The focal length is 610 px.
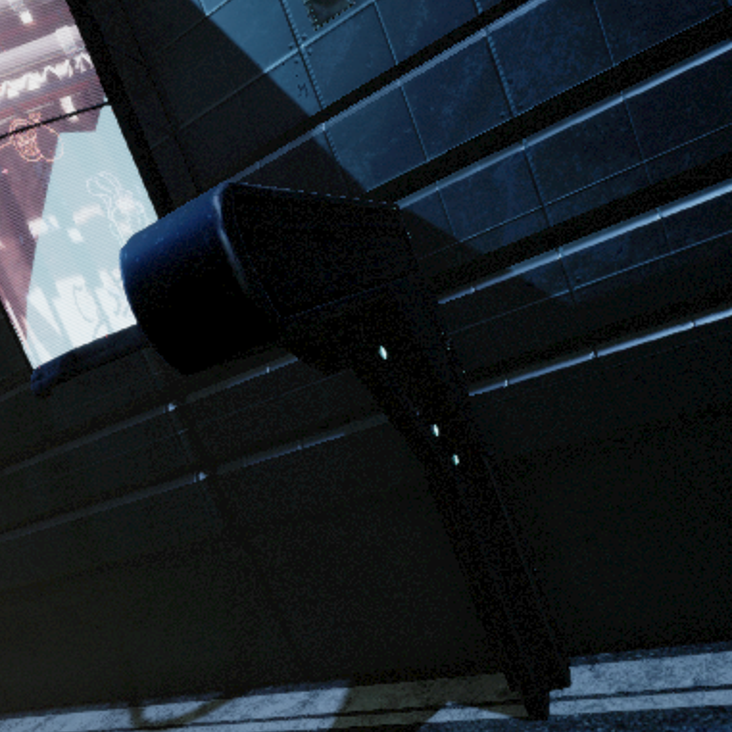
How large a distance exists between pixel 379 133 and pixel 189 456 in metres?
4.05

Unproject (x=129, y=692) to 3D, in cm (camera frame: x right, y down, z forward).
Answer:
(-361, 500, 850)

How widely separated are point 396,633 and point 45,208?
6610 mm

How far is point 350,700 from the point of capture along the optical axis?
6.95 meters

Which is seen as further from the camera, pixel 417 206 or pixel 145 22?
pixel 145 22

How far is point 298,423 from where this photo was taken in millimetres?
6637

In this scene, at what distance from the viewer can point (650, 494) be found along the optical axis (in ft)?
19.9

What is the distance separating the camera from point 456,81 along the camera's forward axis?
5.64 m

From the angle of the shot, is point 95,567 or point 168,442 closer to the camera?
point 168,442

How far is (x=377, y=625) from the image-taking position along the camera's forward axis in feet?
23.4

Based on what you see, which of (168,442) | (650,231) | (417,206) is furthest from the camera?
(168,442)

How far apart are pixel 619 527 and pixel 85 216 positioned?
6683 mm

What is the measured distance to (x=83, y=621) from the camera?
8459mm

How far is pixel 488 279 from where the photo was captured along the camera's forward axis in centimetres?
592

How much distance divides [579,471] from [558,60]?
3547 millimetres

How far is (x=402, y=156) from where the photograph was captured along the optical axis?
5857mm

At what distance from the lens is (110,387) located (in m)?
7.21

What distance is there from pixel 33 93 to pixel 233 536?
18.8 ft

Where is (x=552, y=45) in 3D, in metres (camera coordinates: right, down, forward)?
(1.40, -2.48, 5.43)

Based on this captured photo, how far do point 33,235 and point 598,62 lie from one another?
623 cm

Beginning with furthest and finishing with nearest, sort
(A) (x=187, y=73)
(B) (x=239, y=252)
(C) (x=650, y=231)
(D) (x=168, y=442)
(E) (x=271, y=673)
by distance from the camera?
(E) (x=271, y=673) → (D) (x=168, y=442) → (A) (x=187, y=73) → (C) (x=650, y=231) → (B) (x=239, y=252)

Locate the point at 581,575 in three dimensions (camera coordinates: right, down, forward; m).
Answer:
(2.11, 2.14, 6.39)
